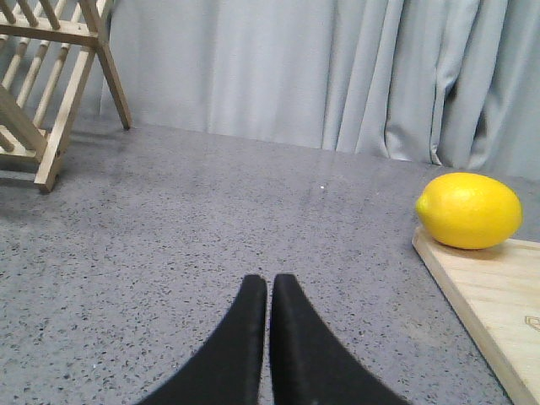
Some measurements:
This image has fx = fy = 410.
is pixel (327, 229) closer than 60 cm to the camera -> yes
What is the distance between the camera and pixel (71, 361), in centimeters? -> About 21.7 cm.
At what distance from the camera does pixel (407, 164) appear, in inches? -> The depth is 27.1 in.
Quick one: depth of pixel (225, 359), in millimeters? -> Pixel (225, 359) sits about 74 mm away.
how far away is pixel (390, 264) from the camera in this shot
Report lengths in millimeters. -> Estimated at 358 mm.
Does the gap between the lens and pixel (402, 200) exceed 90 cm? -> no
